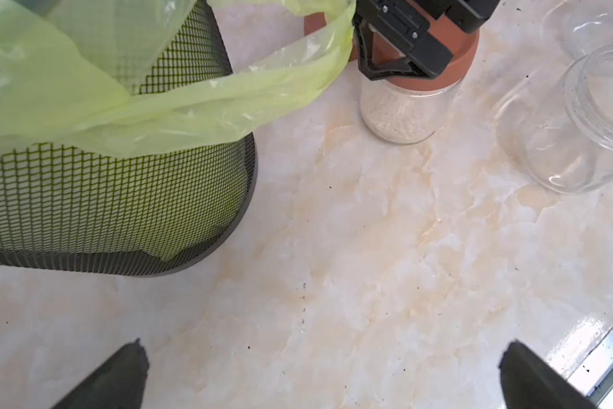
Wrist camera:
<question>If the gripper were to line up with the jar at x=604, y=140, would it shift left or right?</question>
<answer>right</answer>
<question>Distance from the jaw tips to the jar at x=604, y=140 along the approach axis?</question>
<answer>17.2 cm</answer>
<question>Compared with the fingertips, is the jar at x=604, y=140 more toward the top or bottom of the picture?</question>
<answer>top</answer>
